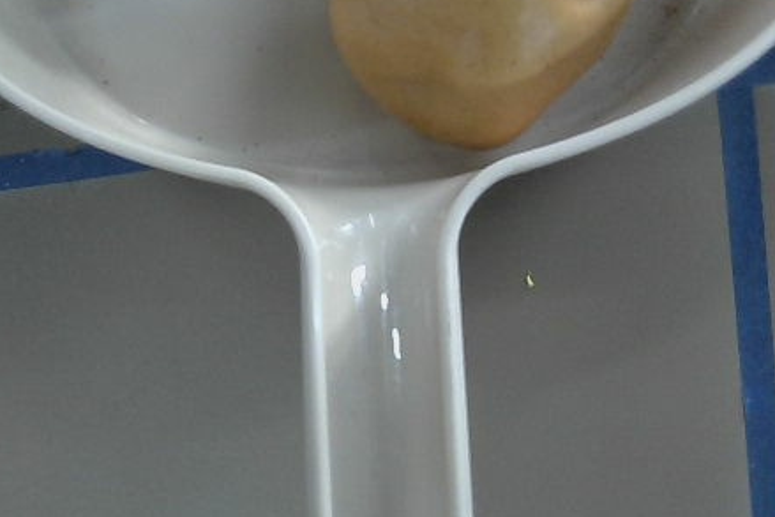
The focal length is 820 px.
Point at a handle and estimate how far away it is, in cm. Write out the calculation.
Location: (387, 417)
Edges: (309, 461), (466, 456)
Size in the image = √((466 − 309)² + (461 − 456)²) = 157 px
Physical size ≈ 2.7 cm
Depth = focal length × physical size / size in the image = 820 × 2.7 / 157 = 14.1 cm
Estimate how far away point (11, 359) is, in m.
0.244
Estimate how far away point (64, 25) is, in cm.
20.5
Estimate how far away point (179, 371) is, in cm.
24.3
